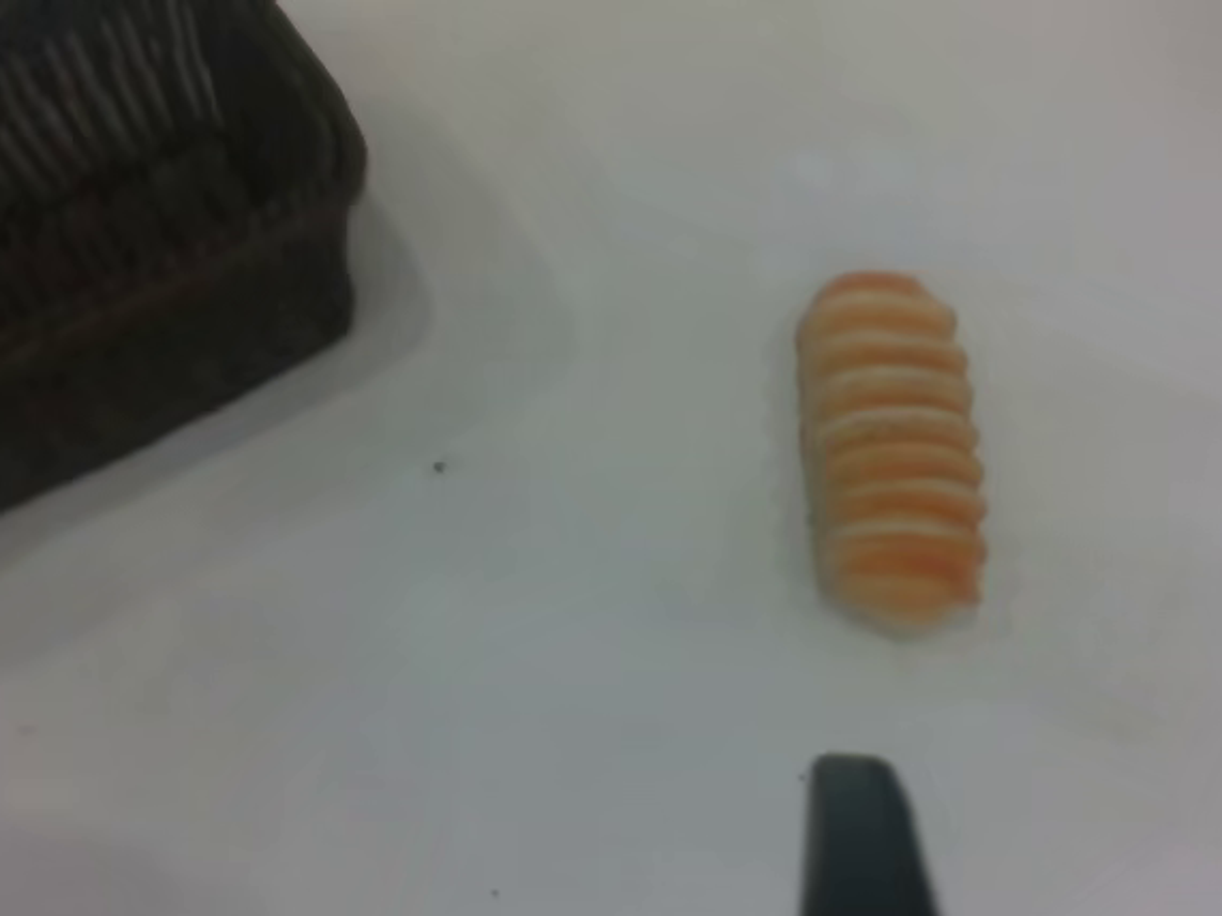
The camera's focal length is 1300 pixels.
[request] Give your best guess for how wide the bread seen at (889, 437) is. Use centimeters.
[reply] Roughly 6.2cm.
